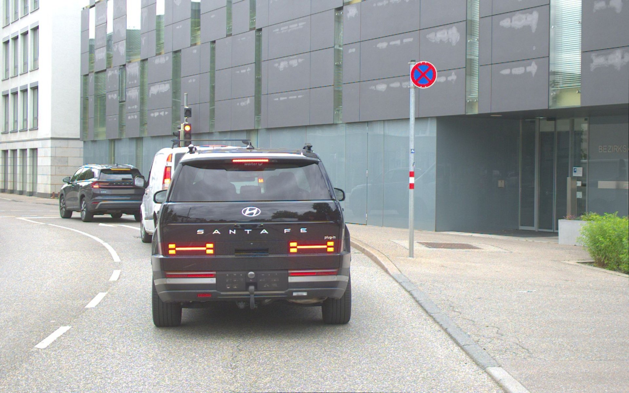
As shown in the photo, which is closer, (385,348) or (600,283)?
(385,348)

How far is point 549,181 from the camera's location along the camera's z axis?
90.8ft

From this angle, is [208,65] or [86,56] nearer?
[208,65]

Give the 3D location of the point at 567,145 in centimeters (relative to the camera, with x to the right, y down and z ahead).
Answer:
(616, -113, 2713)

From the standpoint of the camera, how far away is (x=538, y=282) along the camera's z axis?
14766mm

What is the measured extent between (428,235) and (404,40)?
6395 millimetres

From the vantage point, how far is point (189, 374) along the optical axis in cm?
836

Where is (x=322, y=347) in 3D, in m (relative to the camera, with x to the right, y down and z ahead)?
(0.09, 1.34, 9.75)

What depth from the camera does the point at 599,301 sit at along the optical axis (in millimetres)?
12531

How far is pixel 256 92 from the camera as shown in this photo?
37.2m

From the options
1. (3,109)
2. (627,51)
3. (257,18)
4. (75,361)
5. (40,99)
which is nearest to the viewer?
(75,361)

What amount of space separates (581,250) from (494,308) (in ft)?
29.0

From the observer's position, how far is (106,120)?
53.4 m

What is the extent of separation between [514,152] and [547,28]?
16.9ft

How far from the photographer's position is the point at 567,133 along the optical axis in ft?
89.2

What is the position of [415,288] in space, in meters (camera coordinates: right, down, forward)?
(1.27, 1.17, 13.81)

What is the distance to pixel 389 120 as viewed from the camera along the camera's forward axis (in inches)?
1158

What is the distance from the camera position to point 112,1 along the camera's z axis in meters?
52.3

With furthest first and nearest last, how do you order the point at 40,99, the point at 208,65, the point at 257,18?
the point at 40,99
the point at 208,65
the point at 257,18

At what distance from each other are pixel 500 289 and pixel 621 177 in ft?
42.0

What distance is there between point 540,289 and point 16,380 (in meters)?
7.47

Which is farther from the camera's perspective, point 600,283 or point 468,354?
point 600,283

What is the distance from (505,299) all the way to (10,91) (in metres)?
65.6
